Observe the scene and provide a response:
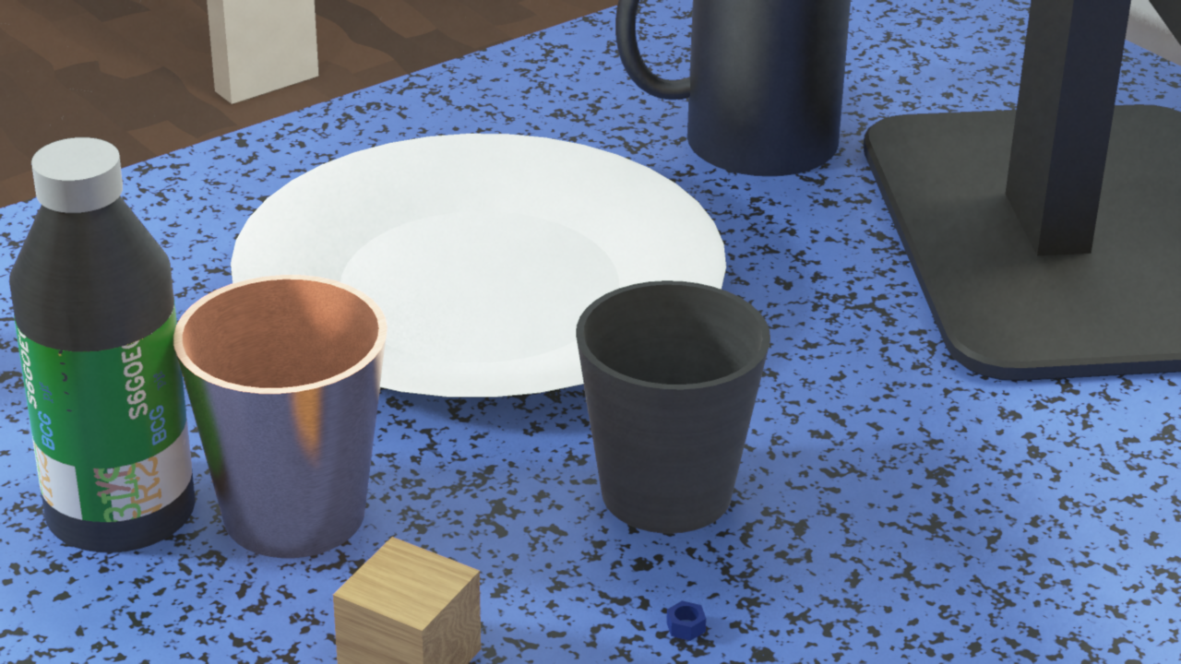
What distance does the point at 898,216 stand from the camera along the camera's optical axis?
3.476ft

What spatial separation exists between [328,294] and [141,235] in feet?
0.265

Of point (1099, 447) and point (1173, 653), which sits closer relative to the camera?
point (1173, 653)

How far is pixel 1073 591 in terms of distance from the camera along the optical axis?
2.801 ft

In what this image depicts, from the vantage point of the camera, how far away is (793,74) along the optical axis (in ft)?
3.529

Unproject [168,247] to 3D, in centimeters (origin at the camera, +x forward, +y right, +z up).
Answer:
(104.5, -19.2, 3.8)

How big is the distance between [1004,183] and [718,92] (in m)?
0.142

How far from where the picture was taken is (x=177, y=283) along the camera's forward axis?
1.020m

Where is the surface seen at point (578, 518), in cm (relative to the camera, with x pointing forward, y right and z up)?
(88.6, -0.5, -7.2)

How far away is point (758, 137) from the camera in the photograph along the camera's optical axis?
1.094 m

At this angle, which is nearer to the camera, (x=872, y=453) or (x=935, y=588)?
(x=935, y=588)

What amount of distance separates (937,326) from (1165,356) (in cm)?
9.7

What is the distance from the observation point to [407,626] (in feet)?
2.555

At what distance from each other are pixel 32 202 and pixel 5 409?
16.6 cm

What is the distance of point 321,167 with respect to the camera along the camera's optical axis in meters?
1.068

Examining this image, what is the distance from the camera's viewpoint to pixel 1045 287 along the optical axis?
1008 millimetres

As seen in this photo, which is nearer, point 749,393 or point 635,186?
point 749,393
